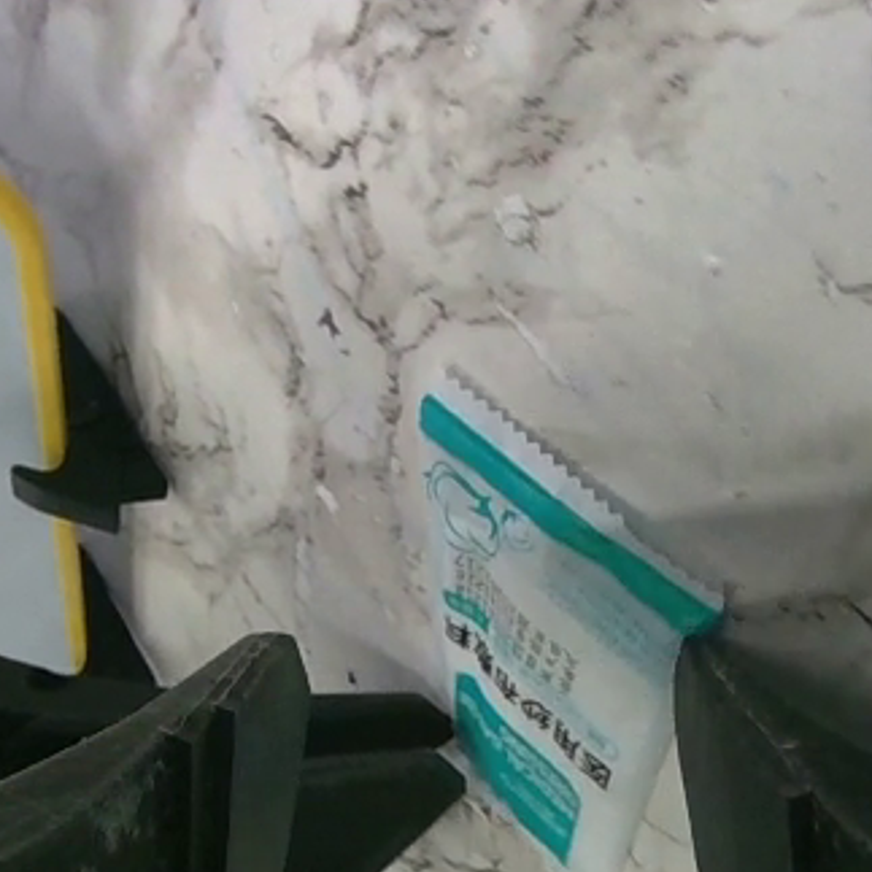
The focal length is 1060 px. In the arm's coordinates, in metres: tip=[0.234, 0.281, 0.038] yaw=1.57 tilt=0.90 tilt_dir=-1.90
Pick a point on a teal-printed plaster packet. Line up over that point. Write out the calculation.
Teal-printed plaster packet: pixel (562, 622)
Going straight down, the gripper lands at: (604, 600)
Error right in the image ≈ -0.009 m
Error up in the image ≈ -0.010 m
Image right, in the arm's axes = (cos(yaw), sin(yaw)) = (cos(1.57), sin(1.57)) = (0.001, 1.000)
Image up, in the arm's axes = (-sin(yaw), cos(yaw)) = (-1.000, 0.001)
Move = error right · image right + error up · image up = -0.009 · (0.001, 1.000) + (-0.010) · (-1.000, 0.001) = (0.010, -0.009) m
Goal = tip + move = (0.234, 0.281) + (0.010, -0.009) = (0.244, 0.272) m
Length of the move = √(0.010² + (-0.009)²) = 0.013 m
Lined up before moving (within 0.02 m)? 0.013 < 0.02, so yes
